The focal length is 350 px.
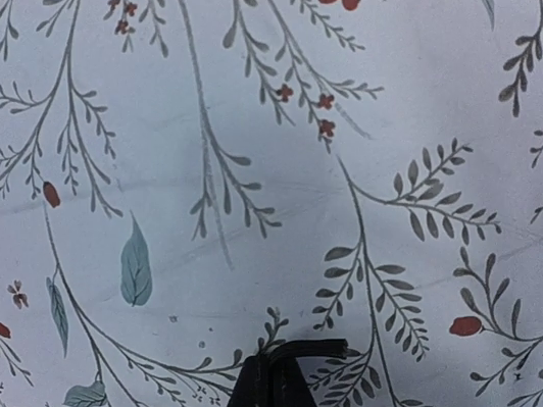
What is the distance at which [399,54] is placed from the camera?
7.6 cm

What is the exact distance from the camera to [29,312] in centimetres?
10.1

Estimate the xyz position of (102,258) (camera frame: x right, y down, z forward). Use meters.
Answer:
(-0.049, 0.017, 0.093)

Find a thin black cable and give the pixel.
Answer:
[312, 350]

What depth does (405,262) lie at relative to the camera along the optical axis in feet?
0.285

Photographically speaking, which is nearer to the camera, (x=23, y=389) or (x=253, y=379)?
(x=253, y=379)

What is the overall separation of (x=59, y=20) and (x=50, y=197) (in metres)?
0.054

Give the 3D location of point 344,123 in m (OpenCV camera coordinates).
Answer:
(0.018, -0.019, 0.081)

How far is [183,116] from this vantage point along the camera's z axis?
0.083 m

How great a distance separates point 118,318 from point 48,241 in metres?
0.033

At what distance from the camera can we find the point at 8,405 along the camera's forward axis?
116 millimetres

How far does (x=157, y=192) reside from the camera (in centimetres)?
8.8

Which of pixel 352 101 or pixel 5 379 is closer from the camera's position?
pixel 352 101

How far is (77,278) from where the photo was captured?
0.314 feet

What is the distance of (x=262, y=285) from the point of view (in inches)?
3.57

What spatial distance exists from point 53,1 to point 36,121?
3.8 cm
